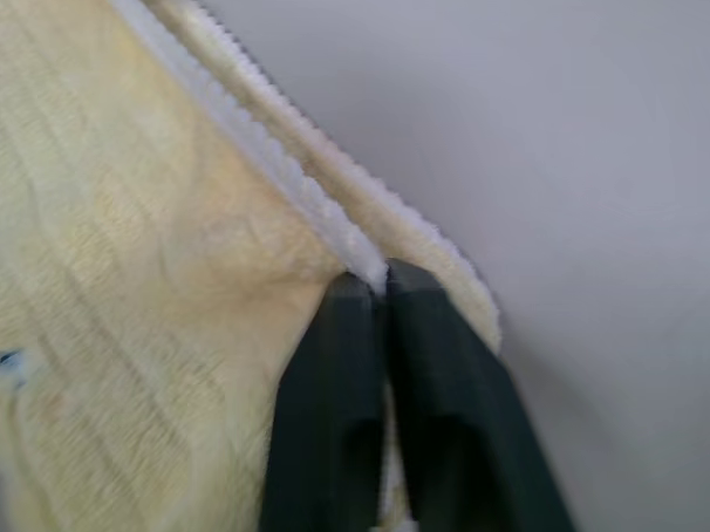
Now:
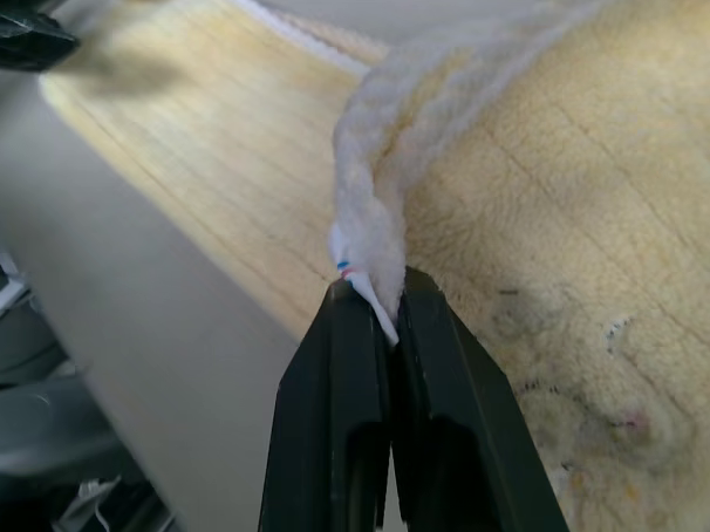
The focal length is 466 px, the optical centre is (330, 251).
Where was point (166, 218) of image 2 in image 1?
out of view
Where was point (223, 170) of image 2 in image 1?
out of view
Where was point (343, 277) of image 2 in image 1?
moved
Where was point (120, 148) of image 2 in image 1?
out of view
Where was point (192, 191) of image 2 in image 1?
out of view
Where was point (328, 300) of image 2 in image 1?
on the gripper
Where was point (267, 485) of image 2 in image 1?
on the gripper
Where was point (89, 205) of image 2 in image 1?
out of view
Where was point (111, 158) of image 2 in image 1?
out of view
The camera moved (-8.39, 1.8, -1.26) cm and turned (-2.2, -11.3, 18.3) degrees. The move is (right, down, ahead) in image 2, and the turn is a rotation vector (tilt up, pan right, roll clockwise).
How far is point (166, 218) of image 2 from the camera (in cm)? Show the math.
Same point in image 1: out of view, so can't triangulate
Estimated depth: about 21.1 cm
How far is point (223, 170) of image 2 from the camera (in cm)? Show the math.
Same point in image 1: out of view, so can't triangulate
Estimated depth: about 20.7 cm
